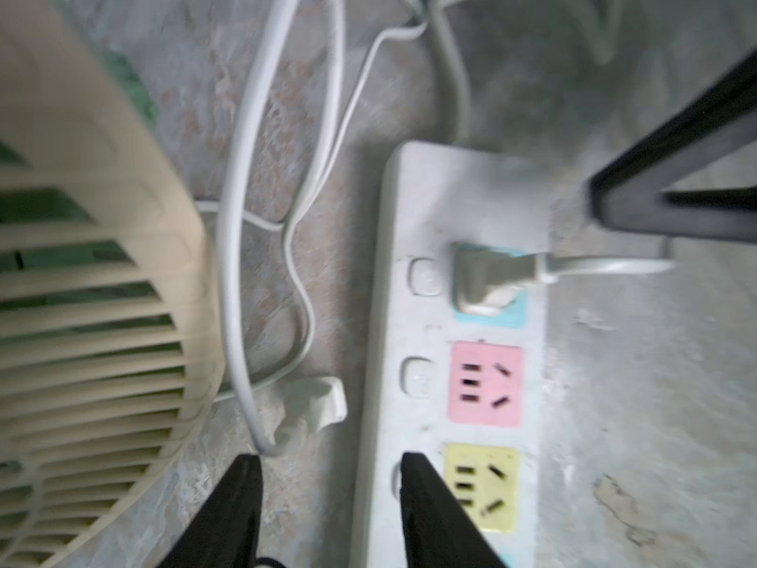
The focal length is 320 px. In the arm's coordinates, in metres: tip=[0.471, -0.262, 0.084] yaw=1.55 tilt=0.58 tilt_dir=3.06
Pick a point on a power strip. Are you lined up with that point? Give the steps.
Power strip: at (454, 368)
Where the gripper would land: (327, 427)
Offset right in the image ≈ 0.057 m
Offset up in the image ≈ 0.021 m
Image right, in the arm's axes = (cos(yaw), sin(yaw)) = (cos(1.55), sin(1.55)) = (0.021, 1.000)
Image up, in the arm's axes = (-sin(yaw), cos(yaw)) = (-1.000, 0.021)
Move = offset right × image right + offset up × image up = 0.057 × (0.021, 1.000) + 0.021 × (-1.000, 0.021) = (-0.020, 0.057) m
Goal = tip + move = (0.471, -0.262) + (-0.020, 0.057) = (0.451, -0.205) m
Length of the move = √((-0.020)² + 0.057²) = 0.060 m
Lined up (within 0.02 m)? 0.060 ≥ 0.02, so no
